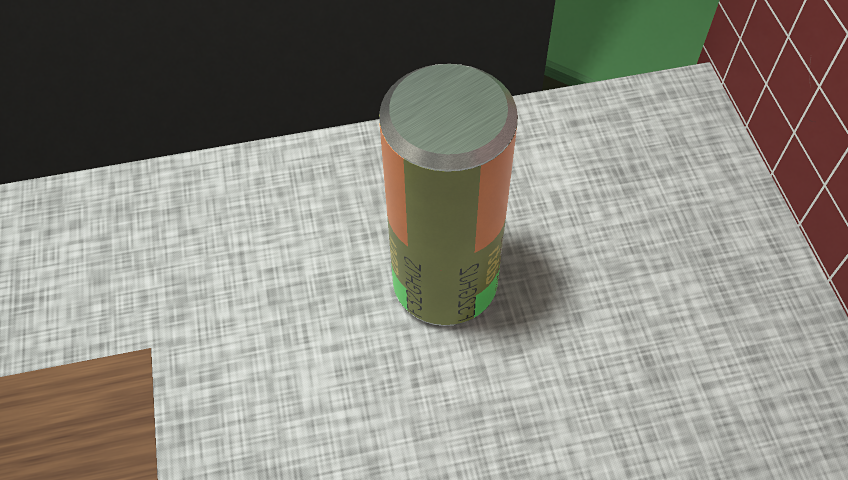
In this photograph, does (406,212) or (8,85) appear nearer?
(406,212)

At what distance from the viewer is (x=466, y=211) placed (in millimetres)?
341

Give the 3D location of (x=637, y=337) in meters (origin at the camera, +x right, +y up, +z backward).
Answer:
(0.104, -0.048, -0.422)

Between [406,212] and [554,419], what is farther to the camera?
[554,419]

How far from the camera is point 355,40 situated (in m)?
0.85

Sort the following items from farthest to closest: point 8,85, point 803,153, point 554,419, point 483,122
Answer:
point 8,85 > point 803,153 > point 554,419 > point 483,122

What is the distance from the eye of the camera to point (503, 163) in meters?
0.33

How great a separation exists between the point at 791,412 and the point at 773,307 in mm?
55

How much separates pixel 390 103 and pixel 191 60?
0.55 meters

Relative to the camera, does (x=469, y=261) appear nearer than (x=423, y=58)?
Yes

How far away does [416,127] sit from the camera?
1.056 ft

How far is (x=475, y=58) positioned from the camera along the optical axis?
0.91 meters

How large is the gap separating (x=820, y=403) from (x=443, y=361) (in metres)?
0.18

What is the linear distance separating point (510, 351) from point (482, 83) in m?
0.14

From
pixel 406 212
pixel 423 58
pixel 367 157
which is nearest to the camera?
pixel 406 212

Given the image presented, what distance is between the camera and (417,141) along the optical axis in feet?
1.04

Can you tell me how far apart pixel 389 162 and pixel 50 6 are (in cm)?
53.7

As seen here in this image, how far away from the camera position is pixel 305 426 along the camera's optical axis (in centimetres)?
40.0

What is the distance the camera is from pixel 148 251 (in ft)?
1.48

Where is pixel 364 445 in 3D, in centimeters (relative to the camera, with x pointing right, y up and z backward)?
(-2.7, -9.4, -39.5)

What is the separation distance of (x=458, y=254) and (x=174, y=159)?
0.20 metres

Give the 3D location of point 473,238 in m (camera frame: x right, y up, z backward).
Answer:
(0.021, 0.001, -0.360)

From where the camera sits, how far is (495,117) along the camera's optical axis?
0.32m
